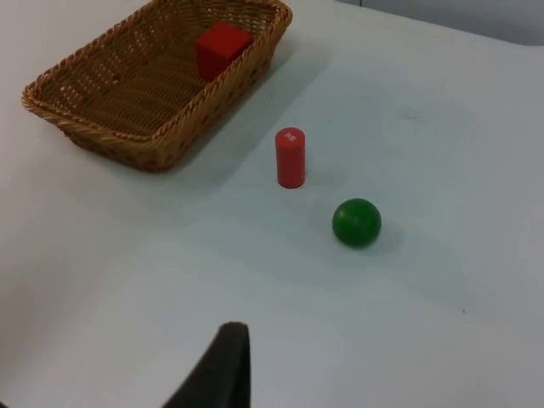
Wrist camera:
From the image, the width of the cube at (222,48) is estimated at 6.5 cm.
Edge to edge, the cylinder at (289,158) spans 2.7 cm.
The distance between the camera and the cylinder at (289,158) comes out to 49.8 cm.
